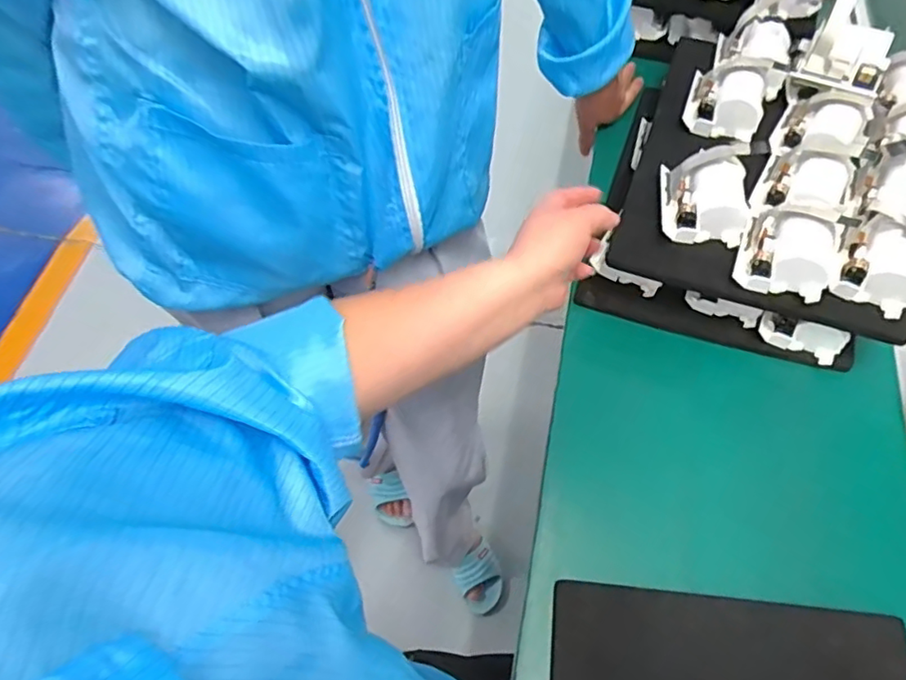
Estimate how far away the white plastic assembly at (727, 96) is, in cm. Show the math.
Endpoints: (686, 101), (766, 101)
Actual span ≈ 7.9 cm
Apparent span = 766 - 686 = 80 px
Focal length ≈ 580 px
Depth = focal length · actual span / apparent span = 580 · 7.9 / 80 = 57.3 cm
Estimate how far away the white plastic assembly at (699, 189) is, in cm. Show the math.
Endpoints: (728, 143), (728, 249)
Actual span ≈ 9.3 cm
Apparent span = 249 - 143 = 106 px
Depth = focal length · actual span / apparent span = 580 · 9.3 / 106 = 50.9 cm
